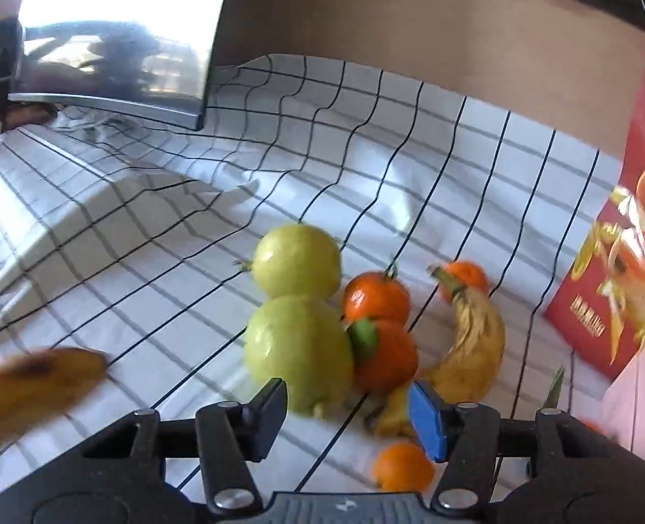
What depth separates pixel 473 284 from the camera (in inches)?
11.22

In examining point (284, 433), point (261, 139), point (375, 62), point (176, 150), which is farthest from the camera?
point (176, 150)

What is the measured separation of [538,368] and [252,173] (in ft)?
1.110

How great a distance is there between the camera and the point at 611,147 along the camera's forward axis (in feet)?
0.881

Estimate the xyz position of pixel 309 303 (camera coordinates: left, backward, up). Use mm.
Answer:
(7, -201, -22)

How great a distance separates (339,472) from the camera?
0.578ft

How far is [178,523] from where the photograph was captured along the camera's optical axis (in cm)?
4.5

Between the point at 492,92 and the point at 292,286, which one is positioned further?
the point at 492,92

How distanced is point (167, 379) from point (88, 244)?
168 mm

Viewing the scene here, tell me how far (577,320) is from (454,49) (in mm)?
283

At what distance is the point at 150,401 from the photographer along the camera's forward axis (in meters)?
0.195

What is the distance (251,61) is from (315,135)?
0.147 m

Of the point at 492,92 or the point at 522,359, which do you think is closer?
the point at 522,359

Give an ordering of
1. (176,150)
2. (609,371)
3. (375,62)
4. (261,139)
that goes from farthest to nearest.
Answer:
(176,150) > (261,139) > (375,62) > (609,371)

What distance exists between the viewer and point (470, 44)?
1.012 ft

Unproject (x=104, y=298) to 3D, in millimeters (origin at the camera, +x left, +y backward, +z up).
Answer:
(170, -260, -25)

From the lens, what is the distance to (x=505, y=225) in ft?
1.077

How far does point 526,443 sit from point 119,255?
329 mm

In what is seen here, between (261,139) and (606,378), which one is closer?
(606,378)

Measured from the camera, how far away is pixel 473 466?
61mm

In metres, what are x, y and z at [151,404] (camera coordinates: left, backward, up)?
(0.100, -0.194, -0.080)

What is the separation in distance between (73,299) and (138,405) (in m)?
0.122

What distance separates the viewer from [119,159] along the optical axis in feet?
1.216
